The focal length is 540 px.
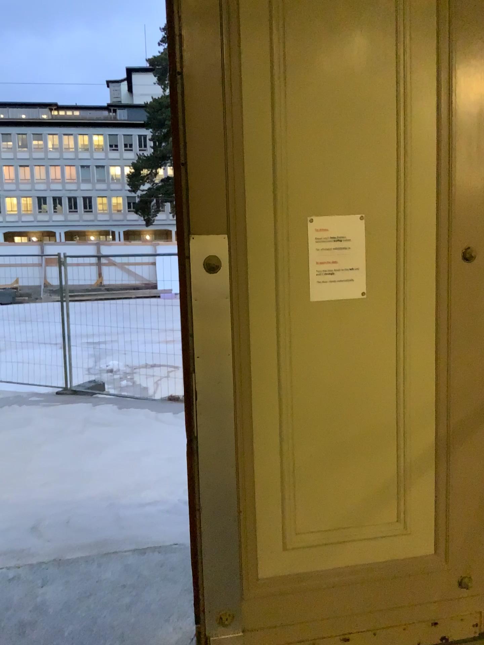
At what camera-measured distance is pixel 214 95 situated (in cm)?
175

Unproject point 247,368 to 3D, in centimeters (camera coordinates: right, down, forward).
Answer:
(2, 18, 186)

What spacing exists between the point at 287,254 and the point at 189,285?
35 cm

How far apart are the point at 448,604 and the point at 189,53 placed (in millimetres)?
2242

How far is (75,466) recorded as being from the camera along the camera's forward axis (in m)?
4.14

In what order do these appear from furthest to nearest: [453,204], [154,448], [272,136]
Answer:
1. [154,448]
2. [453,204]
3. [272,136]

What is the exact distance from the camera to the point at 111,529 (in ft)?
9.93

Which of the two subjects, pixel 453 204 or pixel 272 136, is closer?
pixel 272 136

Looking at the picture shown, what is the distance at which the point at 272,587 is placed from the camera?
1.95 meters

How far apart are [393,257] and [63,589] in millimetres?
2062

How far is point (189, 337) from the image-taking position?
1.84m

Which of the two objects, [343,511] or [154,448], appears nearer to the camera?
[343,511]

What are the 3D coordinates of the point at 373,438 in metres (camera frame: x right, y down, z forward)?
(0.49, 0.46, 1.99)

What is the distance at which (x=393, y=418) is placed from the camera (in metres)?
1.99

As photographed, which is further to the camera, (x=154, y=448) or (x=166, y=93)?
(x=154, y=448)

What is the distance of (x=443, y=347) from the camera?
198cm

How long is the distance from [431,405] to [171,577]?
1.45 metres

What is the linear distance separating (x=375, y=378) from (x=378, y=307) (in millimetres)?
260

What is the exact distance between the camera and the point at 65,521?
10.4 ft

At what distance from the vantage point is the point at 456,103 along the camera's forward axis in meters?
1.90

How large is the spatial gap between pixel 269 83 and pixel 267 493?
4.67 feet

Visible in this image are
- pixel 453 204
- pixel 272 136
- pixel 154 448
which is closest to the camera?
pixel 272 136

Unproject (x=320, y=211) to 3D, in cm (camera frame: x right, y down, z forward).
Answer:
(28, -36, 187)
